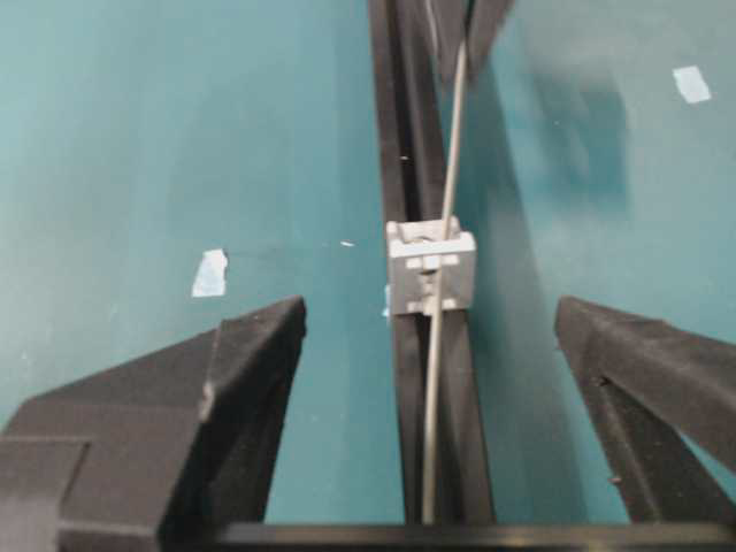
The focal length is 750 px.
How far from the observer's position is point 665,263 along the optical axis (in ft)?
0.78

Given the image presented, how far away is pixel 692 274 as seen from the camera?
234 mm

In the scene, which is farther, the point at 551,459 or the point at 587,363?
the point at 551,459

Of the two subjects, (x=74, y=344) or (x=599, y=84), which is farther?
(x=599, y=84)

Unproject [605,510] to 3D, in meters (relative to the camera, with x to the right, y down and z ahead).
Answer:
(0.064, 0.059, 0.198)

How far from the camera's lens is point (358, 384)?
0.22 m

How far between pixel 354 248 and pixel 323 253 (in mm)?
11

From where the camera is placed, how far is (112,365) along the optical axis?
0.24 meters

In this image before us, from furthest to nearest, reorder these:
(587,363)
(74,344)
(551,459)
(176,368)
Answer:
(74,344)
(551,459)
(587,363)
(176,368)

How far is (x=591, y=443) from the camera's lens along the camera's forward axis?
20.8 cm

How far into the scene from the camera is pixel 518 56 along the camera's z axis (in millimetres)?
295

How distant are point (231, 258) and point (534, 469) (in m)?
0.12

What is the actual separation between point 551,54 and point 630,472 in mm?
209

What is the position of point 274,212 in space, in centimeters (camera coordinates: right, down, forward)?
(-3.1, -2.6, 26.3)

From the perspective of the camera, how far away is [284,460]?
0.21 m

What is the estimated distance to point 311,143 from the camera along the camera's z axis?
0.28 metres

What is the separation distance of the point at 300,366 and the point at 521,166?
0.11 m

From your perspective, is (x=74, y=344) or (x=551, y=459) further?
(x=74, y=344)

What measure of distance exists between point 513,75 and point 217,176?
0.12 m

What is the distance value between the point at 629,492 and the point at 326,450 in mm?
104

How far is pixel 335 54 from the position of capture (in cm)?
30.4

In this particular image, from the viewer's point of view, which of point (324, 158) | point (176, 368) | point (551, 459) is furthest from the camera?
point (324, 158)

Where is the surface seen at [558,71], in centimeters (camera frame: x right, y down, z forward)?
(7.5, -8.3, 28.8)
